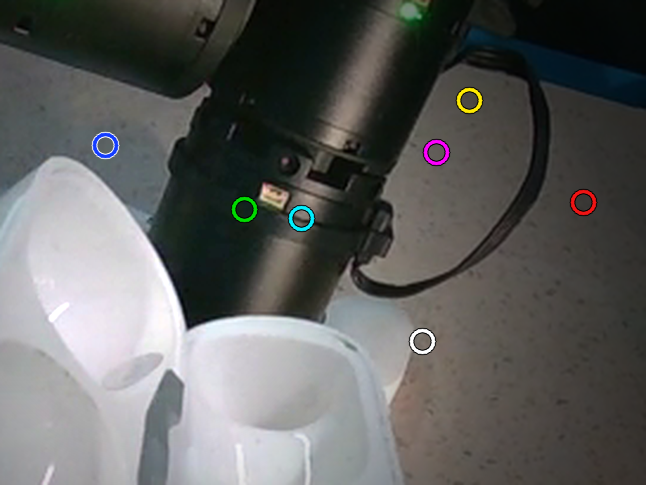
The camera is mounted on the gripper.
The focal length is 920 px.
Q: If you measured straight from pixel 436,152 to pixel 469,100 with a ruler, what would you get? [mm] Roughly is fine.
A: My estimate is 74 millimetres.
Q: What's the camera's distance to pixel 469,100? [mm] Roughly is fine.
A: 614 millimetres from the camera.
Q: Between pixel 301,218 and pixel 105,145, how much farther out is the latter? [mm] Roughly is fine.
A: 257 millimetres.
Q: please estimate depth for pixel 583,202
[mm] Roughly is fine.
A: Roughly 545 millimetres from the viewpoint.
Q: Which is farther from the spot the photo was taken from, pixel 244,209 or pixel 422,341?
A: Pixel 422,341 is more distant.
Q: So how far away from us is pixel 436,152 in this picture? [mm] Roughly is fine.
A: Estimated at 556 millimetres.
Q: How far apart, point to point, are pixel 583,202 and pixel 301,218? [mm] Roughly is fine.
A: Around 341 millimetres, point to point.
